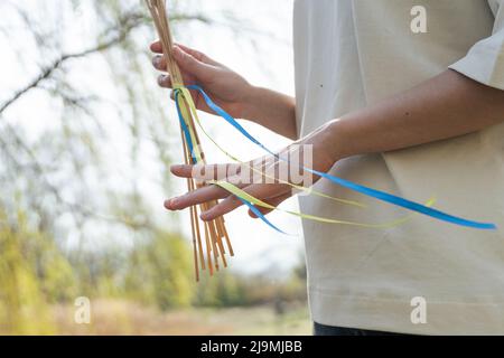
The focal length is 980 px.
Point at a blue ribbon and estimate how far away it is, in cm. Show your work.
Location: (350, 184)
Endpoints: (179, 114), (495, 228)
Span in pixels = √((495 - 179)² + (228 - 114)²) = 336 px
Actual span ≈ 33.0 cm
Distance = focal length × actual span / span in pixels = 980 × 33.0 / 336 = 96.2 cm
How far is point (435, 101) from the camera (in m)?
0.987
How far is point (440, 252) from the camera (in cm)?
97.6
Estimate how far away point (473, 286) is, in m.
0.961
